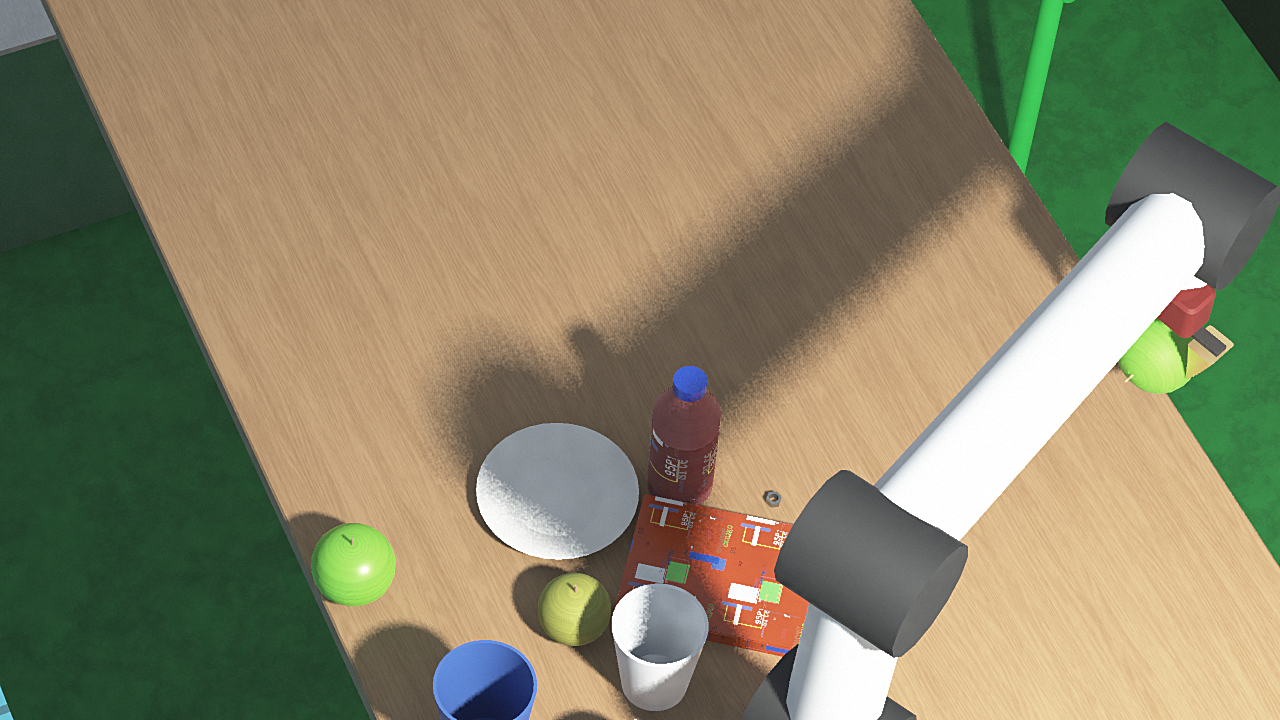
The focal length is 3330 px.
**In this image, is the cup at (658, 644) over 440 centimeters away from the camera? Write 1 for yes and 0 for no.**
0

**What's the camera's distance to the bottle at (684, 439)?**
297 centimeters

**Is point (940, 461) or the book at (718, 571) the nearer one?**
point (940, 461)

